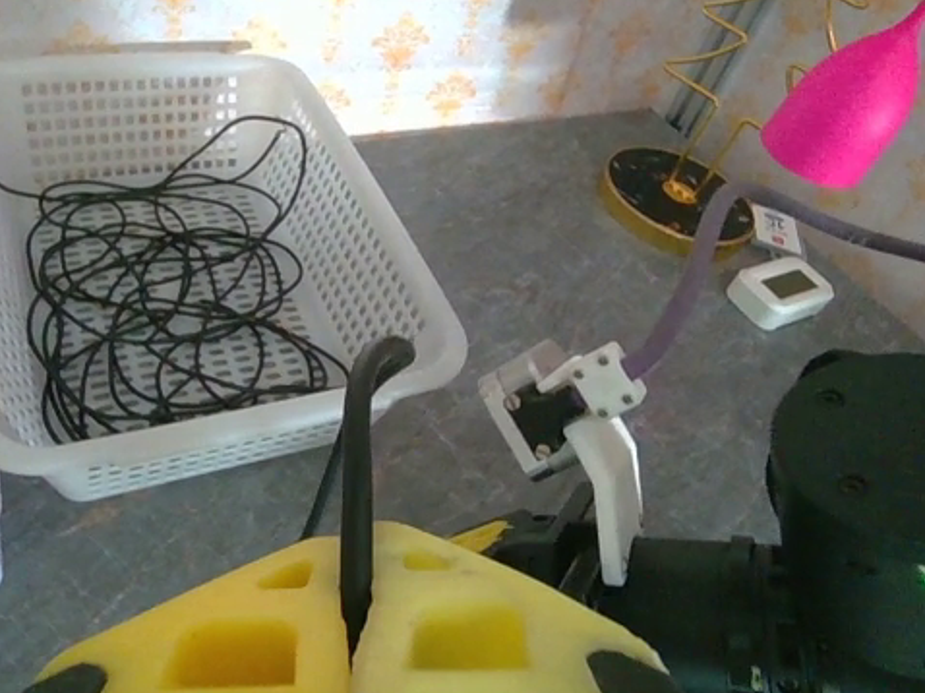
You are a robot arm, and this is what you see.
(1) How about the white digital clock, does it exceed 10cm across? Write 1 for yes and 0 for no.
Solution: 0
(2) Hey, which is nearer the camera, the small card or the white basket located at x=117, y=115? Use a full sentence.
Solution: Comparing the small card and the white basket located at x=117, y=115, the smaller distance from the camera belongs to the white basket.
